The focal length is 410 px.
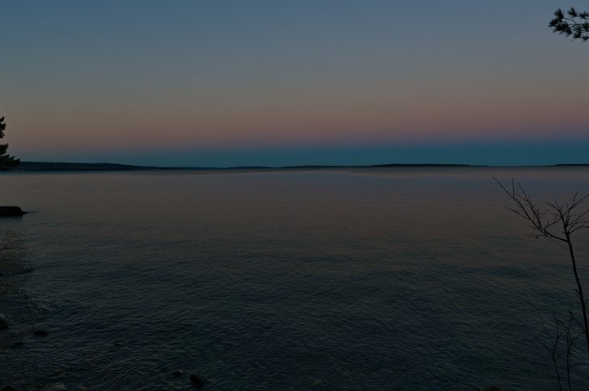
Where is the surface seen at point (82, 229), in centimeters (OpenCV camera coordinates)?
(-2450, 441, 5147)

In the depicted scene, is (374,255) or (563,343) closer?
(563,343)

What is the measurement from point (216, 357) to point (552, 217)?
173ft

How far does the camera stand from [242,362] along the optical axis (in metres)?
15.9

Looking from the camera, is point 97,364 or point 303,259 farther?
point 303,259

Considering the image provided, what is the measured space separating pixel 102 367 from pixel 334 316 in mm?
10444

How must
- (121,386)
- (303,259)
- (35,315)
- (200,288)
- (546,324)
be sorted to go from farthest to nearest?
(303,259), (200,288), (35,315), (546,324), (121,386)

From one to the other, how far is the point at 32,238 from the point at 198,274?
2598cm

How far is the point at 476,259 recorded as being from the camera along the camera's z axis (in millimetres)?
31581

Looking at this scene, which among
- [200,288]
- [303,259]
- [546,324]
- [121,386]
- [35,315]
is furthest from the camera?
[303,259]

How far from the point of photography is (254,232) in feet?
157

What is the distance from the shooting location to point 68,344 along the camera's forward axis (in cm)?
1801

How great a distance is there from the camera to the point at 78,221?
58882 mm

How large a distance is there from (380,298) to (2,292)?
22.3 m

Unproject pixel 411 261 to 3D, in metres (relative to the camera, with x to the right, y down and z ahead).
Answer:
(9.55, 5.42, 31.77)

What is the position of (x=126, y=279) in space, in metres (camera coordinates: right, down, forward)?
(-10.98, 5.76, 28.33)

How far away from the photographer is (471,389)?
13.0 meters

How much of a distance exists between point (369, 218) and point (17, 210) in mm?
52770

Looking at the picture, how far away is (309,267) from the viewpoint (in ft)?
102

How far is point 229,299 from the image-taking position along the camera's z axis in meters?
23.7

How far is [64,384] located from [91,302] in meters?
9.88

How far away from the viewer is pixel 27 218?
6372 cm

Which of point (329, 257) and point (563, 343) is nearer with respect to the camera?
point (563, 343)
